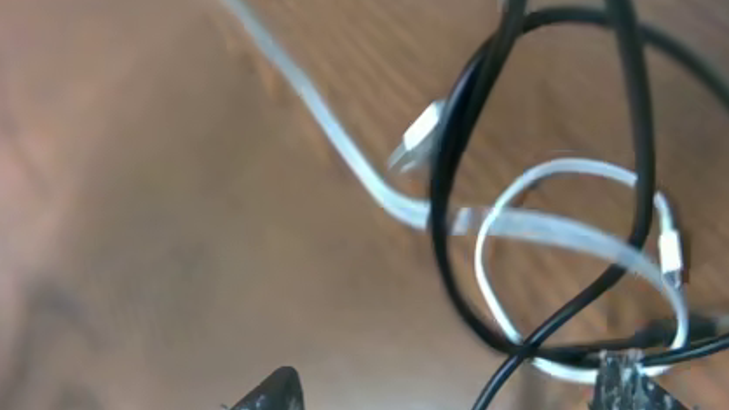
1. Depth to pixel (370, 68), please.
I'd estimate 369 millimetres.
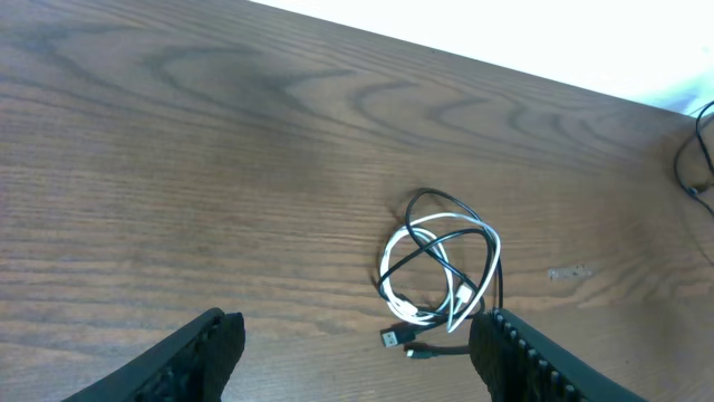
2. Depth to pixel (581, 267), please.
I'd estimate 489 millimetres.
